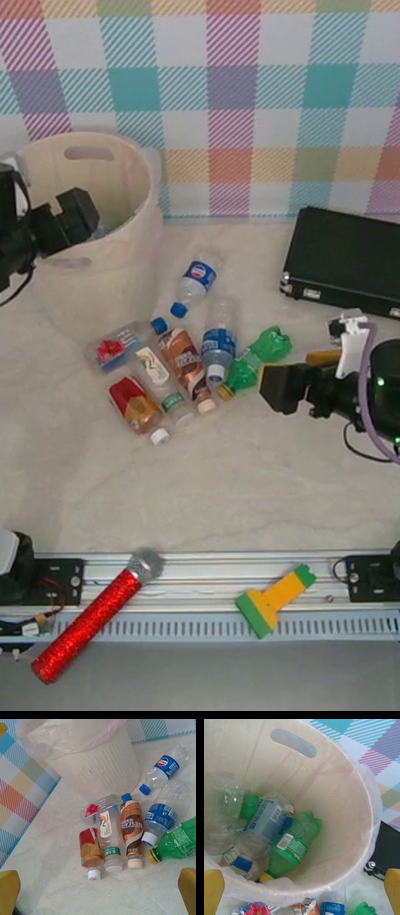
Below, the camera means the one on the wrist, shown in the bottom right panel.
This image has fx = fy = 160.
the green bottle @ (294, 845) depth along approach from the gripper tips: 7 in
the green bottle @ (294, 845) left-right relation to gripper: left
